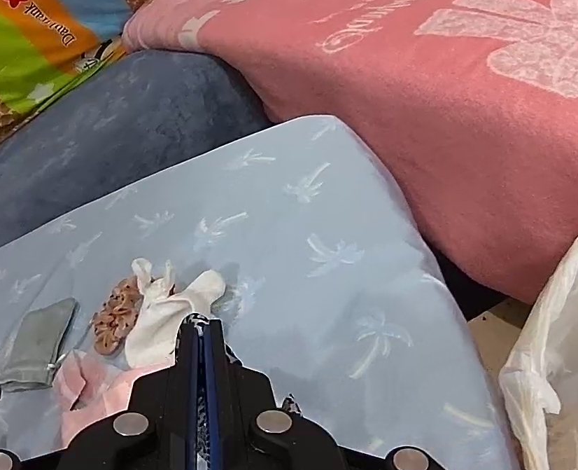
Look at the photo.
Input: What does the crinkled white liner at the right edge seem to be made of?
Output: It seems to be made of thin plastic.
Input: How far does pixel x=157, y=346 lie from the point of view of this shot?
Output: ~0.301 m.
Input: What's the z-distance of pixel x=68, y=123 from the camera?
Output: ~0.788 m.
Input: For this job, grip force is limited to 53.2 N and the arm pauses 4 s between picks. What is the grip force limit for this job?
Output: The grip force limit is 53.2 N.
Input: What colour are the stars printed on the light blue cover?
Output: They're palm trees, not stars; they're whitish.
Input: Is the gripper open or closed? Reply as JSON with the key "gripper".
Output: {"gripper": "closed"}
